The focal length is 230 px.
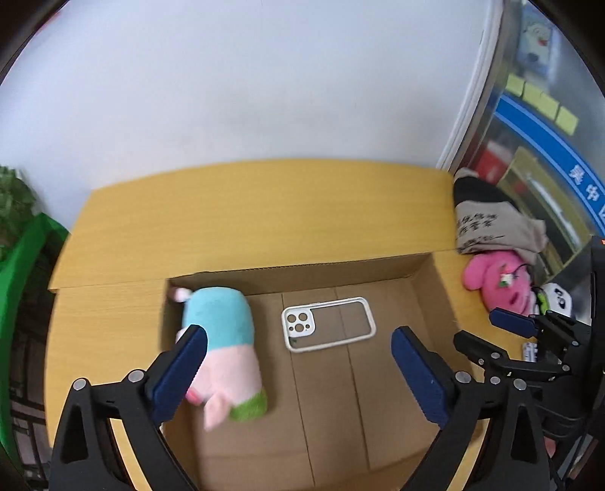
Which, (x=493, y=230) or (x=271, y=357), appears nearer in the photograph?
(x=271, y=357)

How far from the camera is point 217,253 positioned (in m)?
0.445

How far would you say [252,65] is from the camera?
1.368 feet

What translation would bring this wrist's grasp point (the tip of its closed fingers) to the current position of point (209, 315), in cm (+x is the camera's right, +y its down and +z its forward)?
(-11.0, 3.4, 13.7)

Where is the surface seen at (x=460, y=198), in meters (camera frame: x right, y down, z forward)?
(0.522, -0.197, 0.603)

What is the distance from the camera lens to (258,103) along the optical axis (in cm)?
51.3

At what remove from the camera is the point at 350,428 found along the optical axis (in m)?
0.274

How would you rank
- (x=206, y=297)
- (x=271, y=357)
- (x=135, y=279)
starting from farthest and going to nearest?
(x=135, y=279)
(x=271, y=357)
(x=206, y=297)

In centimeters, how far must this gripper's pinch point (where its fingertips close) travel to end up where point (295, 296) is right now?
27.1

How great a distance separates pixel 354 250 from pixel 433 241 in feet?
0.768

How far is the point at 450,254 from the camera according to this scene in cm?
50.5

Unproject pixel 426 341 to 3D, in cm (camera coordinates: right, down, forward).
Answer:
(23.5, 15.1, 36.4)

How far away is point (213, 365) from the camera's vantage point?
23.7 centimetres

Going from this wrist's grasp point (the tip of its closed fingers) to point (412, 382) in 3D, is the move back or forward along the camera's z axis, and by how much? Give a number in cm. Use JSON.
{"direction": "back", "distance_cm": 4.8}

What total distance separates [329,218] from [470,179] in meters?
0.552

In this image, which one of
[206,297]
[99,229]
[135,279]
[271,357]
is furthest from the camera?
[99,229]

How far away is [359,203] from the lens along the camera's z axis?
1.878ft

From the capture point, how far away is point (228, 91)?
0.462 m

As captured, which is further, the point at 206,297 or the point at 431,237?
the point at 431,237

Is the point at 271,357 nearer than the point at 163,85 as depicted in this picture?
Yes

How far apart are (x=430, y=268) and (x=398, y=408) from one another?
0.251m

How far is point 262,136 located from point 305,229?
328mm

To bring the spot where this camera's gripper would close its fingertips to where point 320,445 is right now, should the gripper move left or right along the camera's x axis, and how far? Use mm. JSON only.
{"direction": "right", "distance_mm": 32}

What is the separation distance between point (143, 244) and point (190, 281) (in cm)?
23.3

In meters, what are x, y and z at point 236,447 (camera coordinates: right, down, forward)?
(-0.090, 0.269, 0.244)

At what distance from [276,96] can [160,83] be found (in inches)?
12.40

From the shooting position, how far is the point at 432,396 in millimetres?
64
